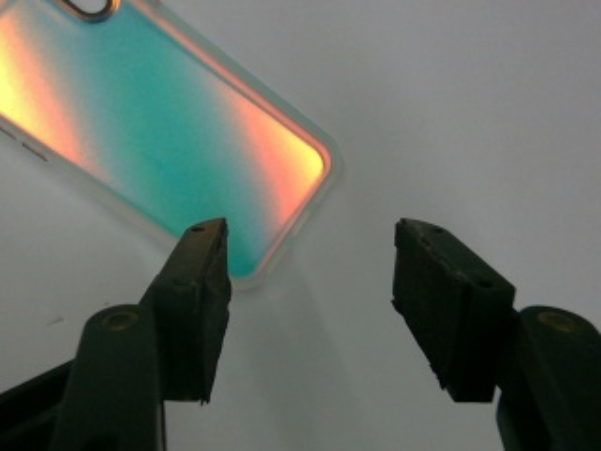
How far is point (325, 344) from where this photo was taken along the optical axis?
175 mm

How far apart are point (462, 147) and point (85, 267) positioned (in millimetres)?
173

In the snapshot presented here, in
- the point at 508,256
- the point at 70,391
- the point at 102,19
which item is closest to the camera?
the point at 70,391

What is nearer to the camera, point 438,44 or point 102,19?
point 102,19

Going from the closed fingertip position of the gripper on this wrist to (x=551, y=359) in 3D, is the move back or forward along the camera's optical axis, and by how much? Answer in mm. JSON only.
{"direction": "back", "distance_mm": 53}

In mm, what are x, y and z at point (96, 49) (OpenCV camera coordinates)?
(-81, -70, 156)

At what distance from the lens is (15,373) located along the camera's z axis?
14.4 centimetres

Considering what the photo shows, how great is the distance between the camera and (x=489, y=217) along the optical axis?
0.649 feet

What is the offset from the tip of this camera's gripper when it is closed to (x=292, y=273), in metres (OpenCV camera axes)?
(-0.006, 0.014, 0.060)

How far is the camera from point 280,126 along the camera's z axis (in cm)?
17.4

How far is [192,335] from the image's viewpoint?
2.78 inches

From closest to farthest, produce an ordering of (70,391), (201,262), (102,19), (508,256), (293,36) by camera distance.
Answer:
(70,391) → (201,262) → (102,19) → (293,36) → (508,256)

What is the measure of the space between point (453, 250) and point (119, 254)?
124 millimetres

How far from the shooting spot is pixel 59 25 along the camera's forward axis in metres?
0.153

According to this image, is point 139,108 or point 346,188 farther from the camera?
point 346,188

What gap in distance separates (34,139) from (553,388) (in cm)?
17.3

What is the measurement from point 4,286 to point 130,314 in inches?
4.43

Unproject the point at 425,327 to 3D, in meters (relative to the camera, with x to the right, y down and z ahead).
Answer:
(0.026, 0.021, 0.087)

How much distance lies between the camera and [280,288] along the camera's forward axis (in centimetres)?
17.1

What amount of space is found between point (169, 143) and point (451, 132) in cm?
12.8

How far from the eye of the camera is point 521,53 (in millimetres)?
207

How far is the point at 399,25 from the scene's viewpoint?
0.625 ft

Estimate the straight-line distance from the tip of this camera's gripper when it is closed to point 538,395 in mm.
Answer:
65

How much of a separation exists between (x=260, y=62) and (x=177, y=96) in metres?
0.038

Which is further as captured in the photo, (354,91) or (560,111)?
(560,111)

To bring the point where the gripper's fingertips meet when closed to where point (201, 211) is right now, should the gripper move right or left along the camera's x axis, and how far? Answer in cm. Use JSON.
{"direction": "left", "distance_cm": 4.3}

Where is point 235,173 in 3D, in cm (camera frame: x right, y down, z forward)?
(-2.7, -2.1, 16.8)
